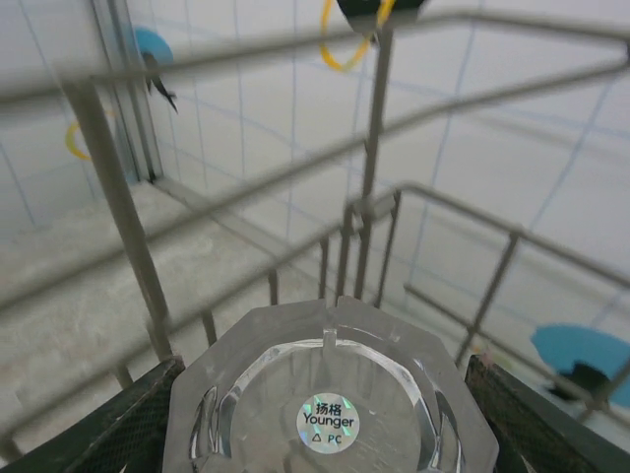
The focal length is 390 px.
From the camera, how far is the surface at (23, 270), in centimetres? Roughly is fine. Somewhere near 37 cm.
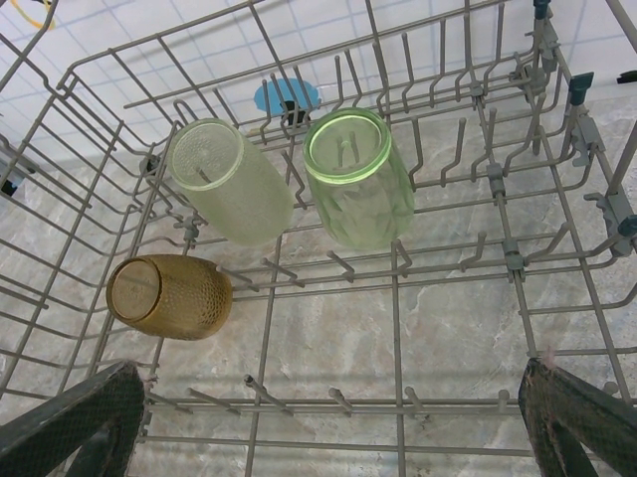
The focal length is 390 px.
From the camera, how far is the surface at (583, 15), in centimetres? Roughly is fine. Somewhere near 36 cm.
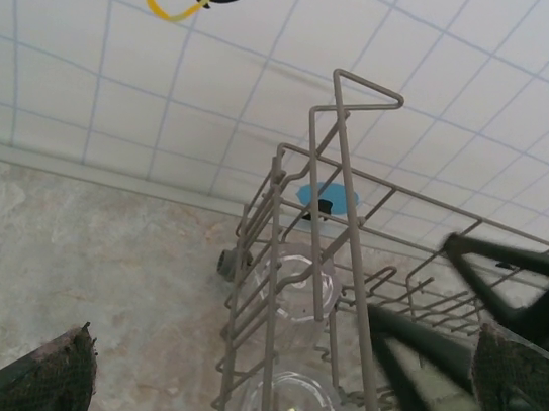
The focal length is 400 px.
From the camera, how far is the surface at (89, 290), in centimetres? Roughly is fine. Somewhere near 36 cm.
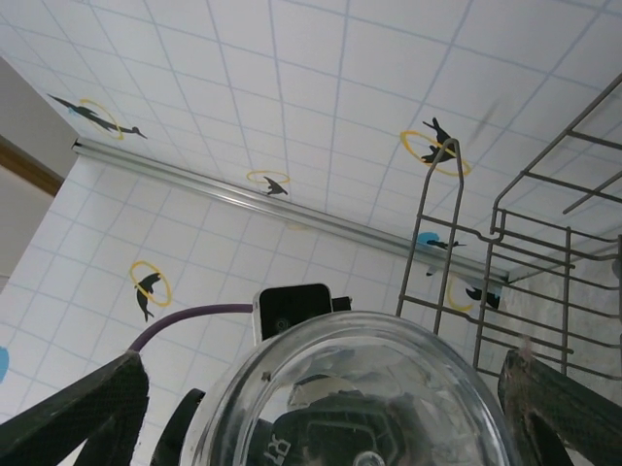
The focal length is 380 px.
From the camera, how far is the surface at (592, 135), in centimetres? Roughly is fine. Somewhere near 36 cm.
